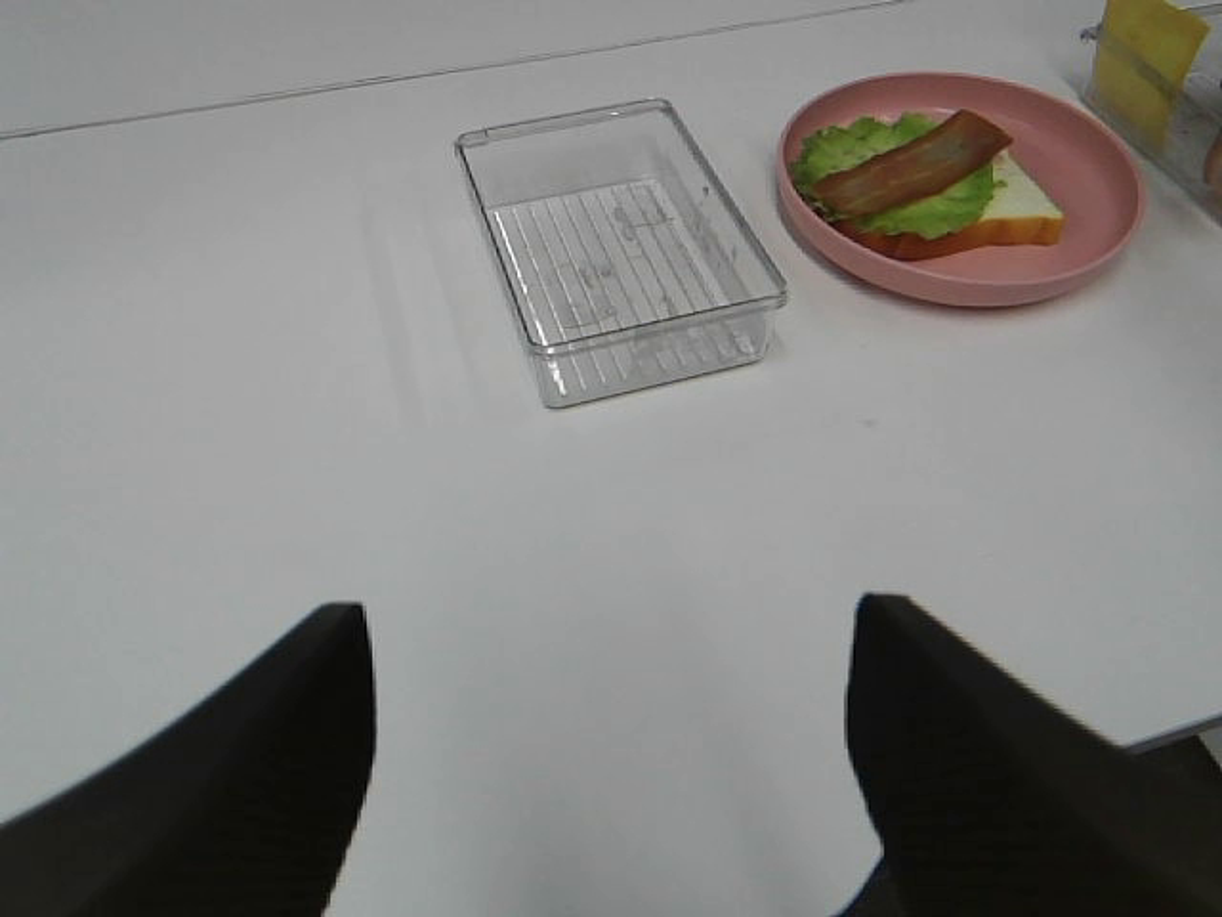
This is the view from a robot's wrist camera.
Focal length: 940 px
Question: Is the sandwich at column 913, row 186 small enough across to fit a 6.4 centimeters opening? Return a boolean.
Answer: False

